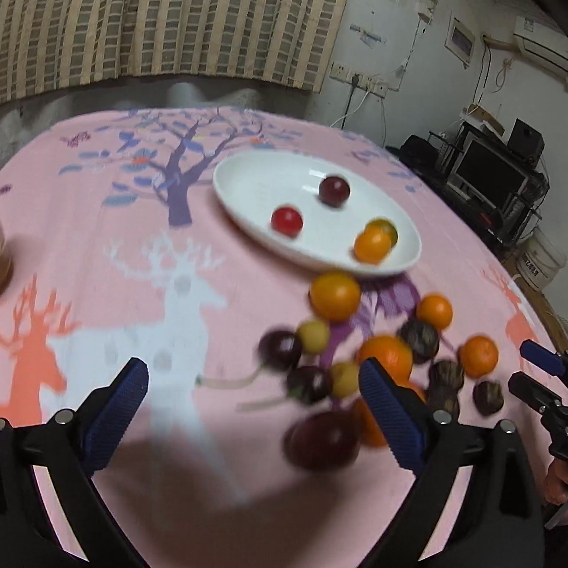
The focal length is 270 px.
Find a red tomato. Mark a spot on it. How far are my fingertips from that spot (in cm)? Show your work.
Where the fingertips would meet: pixel (252, 357), depth ~ 13.1 cm
Red tomato: pixel (286, 221), depth ~ 24.3 cm
Ahead = object depth - fingertip depth = 24.3 - 13.1 = 11.2 cm
Right of the fingertips ~ 3.1 cm
Down from the fingertips ~ -9.6 cm
Distance = sqrt(ahead**2 + right**2 + down**2) = sqrt(11.2**2 + 3.1**2 + (-9.6)**2) = 15.1 cm
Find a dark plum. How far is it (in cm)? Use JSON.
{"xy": [334, 191], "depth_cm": 31.4}
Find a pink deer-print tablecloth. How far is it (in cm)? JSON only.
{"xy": [126, 306], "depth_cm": 18.2}
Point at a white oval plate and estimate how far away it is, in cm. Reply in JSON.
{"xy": [257, 184], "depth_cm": 32.7}
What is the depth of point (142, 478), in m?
0.109
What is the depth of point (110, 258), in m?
0.208
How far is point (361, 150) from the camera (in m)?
0.605
